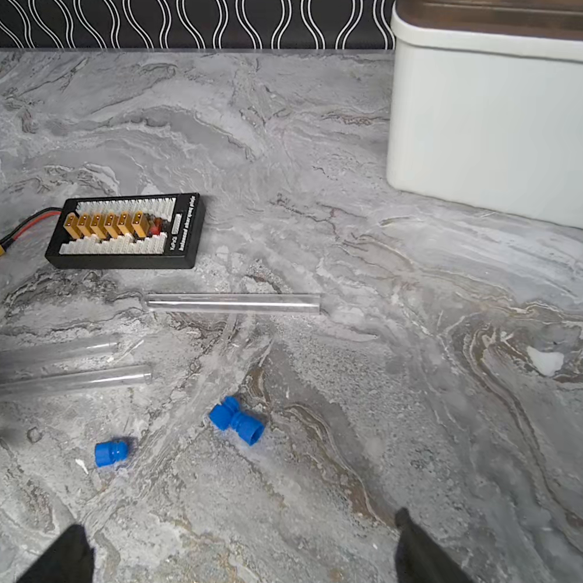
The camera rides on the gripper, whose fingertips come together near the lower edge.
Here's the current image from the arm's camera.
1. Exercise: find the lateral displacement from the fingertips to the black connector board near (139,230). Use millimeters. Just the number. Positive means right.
-101
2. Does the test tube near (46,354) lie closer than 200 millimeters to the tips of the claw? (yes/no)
no
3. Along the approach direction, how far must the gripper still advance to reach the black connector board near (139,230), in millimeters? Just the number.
288
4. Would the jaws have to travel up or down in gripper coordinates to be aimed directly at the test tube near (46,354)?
down
